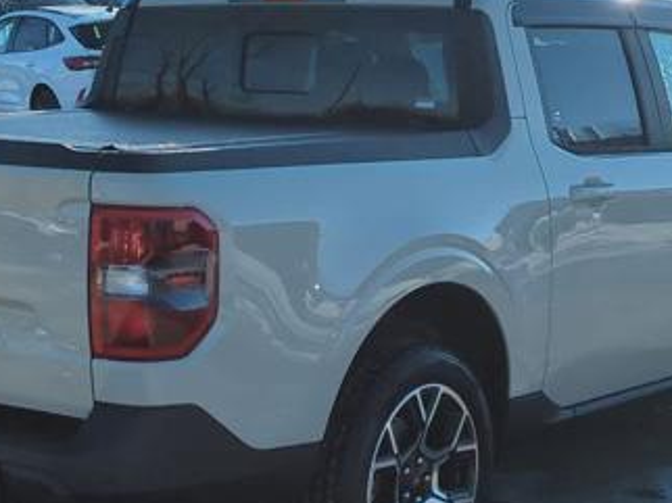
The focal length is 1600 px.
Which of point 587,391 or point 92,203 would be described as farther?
point 587,391

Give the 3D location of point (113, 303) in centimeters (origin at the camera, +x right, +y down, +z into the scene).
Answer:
(-52, 12, 368)

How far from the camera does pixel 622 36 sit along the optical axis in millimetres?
5553

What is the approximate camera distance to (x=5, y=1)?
25629 millimetres

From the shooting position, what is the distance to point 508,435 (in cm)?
491

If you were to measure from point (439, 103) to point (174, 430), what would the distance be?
1.66 m

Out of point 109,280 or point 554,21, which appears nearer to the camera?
point 109,280

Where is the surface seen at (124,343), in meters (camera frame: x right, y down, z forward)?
(-0.49, 0.21, 3.69)

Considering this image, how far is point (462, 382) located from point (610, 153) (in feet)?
3.68

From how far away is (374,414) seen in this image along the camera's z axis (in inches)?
167

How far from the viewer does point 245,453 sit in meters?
3.88

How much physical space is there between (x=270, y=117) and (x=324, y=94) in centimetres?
20

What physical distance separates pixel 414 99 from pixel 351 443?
49.9 inches

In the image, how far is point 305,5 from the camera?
17.4ft

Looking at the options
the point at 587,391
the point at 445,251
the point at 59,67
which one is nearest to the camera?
the point at 445,251

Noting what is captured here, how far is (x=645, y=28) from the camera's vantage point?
18.6 feet

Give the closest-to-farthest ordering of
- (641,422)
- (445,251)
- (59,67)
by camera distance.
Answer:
(445,251) → (641,422) → (59,67)

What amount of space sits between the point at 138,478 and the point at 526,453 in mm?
2829

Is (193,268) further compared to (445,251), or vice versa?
(445,251)

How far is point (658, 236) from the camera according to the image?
5.39m

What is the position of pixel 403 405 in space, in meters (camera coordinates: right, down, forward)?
(0.19, 0.42, 4.37)

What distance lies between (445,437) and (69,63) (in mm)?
12898

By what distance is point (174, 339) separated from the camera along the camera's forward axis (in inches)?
146
